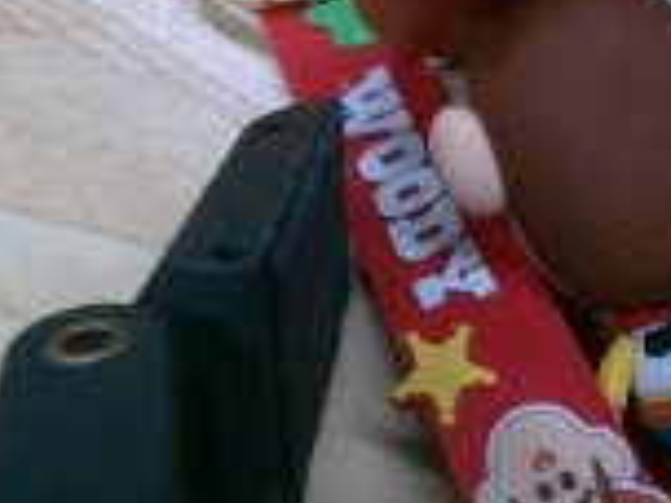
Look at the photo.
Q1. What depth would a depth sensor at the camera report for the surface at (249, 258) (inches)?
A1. 2.8 inches

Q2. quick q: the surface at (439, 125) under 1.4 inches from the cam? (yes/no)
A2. no

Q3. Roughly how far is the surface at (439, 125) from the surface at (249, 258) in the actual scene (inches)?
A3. 1.1 inches

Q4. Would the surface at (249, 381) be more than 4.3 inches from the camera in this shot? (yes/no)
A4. no

